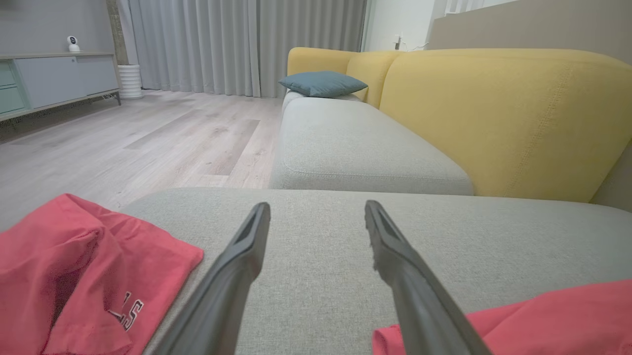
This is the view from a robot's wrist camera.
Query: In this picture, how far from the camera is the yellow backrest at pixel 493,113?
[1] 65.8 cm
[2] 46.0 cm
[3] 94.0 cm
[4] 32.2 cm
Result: 1
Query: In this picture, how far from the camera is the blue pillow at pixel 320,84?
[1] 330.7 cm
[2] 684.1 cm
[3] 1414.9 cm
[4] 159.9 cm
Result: 4
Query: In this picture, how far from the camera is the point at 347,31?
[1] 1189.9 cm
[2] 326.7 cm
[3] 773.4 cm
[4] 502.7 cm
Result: 2
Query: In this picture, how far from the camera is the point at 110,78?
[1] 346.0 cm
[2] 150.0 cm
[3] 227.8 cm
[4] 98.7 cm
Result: 3
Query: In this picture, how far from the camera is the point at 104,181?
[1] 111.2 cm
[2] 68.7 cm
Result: 1
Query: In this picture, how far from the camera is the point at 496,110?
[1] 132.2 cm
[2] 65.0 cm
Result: 2
